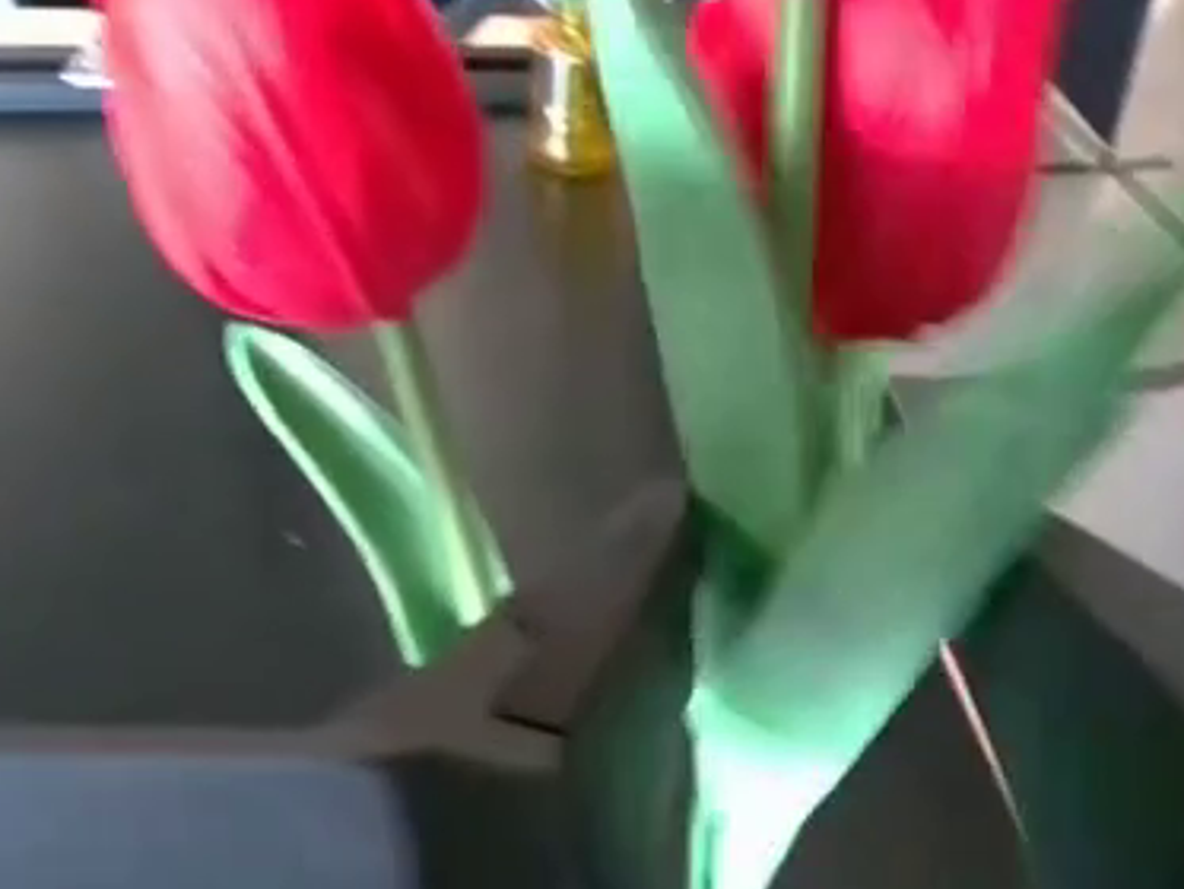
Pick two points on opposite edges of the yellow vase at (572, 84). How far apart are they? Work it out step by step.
True size: about 11.4 cm
Opposite edges: (572, 4), (572, 176)
Size in pixels = 176 - 4 = 172 px
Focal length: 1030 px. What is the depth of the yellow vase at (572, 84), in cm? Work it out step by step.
Depth = focal length * true size / size in pixels = 1030 * 11.4 / 172 = 68.3 cm
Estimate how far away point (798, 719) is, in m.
0.099
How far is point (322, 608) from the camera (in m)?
0.421
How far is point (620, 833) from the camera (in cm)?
6.8
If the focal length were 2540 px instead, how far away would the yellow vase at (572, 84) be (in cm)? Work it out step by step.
Depth = focal length * true size / size in pixels = 2540 * 11.4 / 172 = 168.3 cm
